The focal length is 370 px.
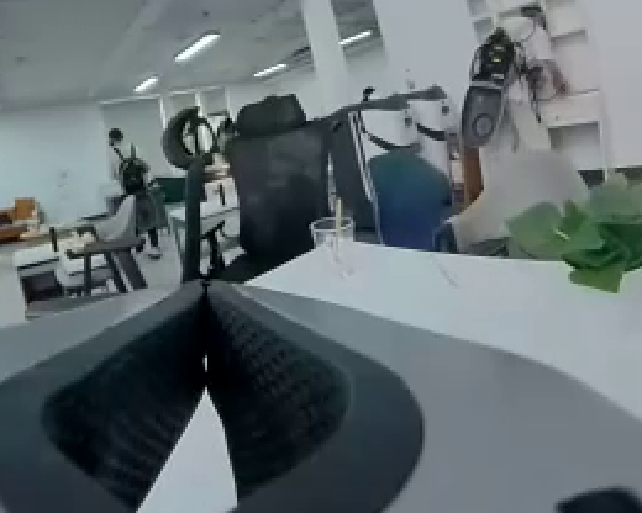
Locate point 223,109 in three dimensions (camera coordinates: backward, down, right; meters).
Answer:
(-6.713, -2.790, -1.839)

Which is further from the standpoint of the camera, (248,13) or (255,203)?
(248,13)

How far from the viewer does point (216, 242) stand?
157.8 centimetres

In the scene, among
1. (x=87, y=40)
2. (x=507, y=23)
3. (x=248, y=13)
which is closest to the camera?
(x=507, y=23)

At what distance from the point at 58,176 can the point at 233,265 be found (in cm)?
622.0

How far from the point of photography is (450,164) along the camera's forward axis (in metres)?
3.310

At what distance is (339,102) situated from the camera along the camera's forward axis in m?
3.420

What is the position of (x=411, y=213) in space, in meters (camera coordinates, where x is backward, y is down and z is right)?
(-1.724, -0.178, 0.401)

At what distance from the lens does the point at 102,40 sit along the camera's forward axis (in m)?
3.246

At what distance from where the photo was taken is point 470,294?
0.615 metres

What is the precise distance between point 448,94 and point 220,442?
368.2cm

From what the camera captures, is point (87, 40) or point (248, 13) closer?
point (87, 40)

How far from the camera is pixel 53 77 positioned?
4.022 metres

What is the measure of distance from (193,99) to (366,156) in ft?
15.825

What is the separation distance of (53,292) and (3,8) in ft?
8.086

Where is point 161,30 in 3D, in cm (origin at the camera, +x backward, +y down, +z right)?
(-361.8, -264.7, -186.0)

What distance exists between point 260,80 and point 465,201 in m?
5.072

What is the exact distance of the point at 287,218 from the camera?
173.0cm

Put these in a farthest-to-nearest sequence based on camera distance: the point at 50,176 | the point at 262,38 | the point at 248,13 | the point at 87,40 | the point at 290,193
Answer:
the point at 50,176, the point at 262,38, the point at 248,13, the point at 87,40, the point at 290,193

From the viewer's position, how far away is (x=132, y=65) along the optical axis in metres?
4.631

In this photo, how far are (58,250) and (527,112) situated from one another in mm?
3389

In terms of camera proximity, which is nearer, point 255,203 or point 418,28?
point 255,203

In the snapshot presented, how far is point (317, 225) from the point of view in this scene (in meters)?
0.777
